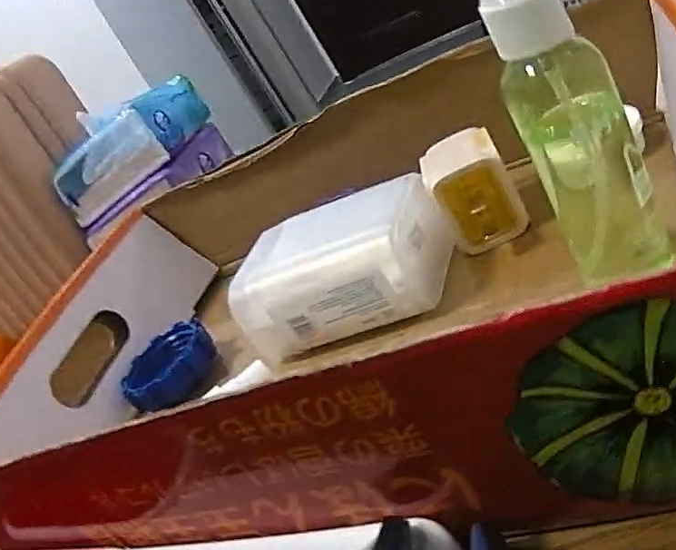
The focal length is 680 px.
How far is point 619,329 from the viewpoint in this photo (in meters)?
0.112

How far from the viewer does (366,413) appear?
0.142 metres

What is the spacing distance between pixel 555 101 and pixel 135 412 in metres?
0.259

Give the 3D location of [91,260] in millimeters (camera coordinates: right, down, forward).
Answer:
(-143, -12, 372)

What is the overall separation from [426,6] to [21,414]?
14.875 feet

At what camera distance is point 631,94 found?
28.4 centimetres

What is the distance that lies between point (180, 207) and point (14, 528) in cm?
22.1

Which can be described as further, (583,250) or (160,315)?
(160,315)

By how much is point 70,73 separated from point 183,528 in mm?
2869

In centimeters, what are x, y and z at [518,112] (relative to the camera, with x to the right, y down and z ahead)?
(4.9, -4.6, 18.0)

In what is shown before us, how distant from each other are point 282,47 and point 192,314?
4.041m

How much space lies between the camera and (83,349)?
1.129 feet

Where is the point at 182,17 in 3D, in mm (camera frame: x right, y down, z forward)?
(-801, -1295, 3159)

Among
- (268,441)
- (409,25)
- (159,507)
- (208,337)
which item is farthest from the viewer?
(409,25)

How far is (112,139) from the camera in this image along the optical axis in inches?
19.73

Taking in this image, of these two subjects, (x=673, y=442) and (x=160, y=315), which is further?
(x=160, y=315)

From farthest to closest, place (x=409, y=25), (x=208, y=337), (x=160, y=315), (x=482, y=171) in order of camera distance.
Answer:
(x=409, y=25)
(x=160, y=315)
(x=208, y=337)
(x=482, y=171)

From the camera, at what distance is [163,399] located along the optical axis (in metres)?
0.318

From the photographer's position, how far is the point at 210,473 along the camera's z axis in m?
0.171

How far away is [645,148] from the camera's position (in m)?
0.277

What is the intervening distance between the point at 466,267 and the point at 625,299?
0.540ft

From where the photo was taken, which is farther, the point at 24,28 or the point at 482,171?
the point at 24,28

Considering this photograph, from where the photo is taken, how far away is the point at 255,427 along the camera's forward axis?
0.155 meters
